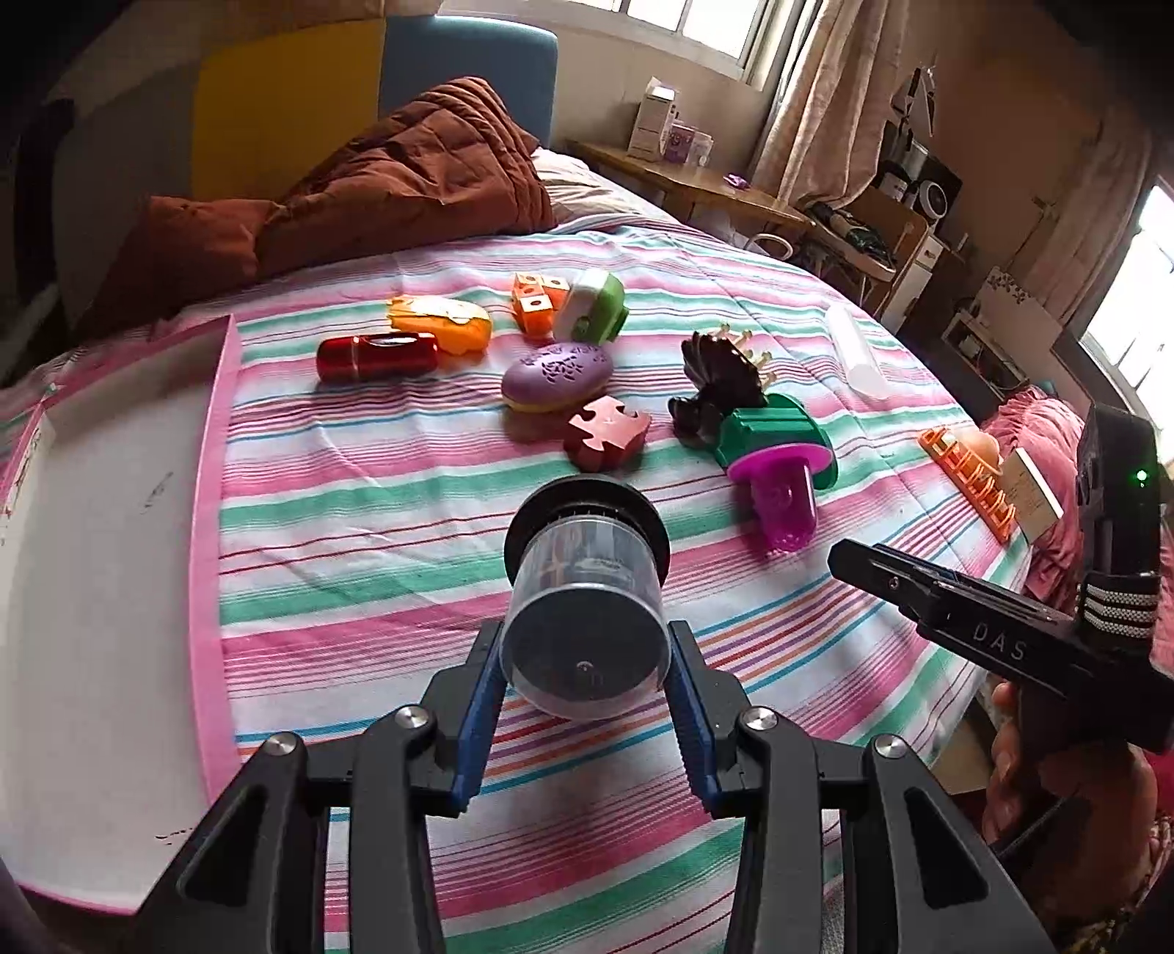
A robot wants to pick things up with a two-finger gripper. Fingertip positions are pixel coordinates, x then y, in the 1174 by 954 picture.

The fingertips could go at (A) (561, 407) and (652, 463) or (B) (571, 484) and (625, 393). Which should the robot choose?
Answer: B

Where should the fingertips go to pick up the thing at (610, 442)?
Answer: [[572, 473], [631, 404]]

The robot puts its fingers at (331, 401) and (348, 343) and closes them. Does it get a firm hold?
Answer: Yes

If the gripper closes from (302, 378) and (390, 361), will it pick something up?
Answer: No

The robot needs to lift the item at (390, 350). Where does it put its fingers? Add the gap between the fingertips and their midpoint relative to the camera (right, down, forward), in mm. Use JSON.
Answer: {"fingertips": [[307, 376], [450, 360]], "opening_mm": 86, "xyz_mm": [-117, -84, 229]}

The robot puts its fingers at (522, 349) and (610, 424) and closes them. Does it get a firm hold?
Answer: Yes

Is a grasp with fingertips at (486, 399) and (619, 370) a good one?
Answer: Yes

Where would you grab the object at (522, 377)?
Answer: [[488, 396], [619, 374]]

